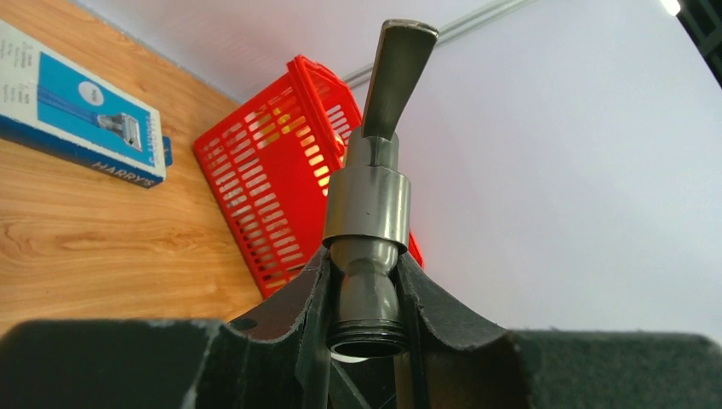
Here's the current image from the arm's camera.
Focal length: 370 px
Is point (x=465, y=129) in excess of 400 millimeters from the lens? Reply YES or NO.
YES

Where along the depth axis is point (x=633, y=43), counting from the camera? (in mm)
786 millimeters

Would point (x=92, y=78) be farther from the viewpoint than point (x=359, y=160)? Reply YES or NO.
YES

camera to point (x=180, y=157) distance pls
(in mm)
578 millimeters

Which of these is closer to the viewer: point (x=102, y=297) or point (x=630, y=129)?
point (x=102, y=297)

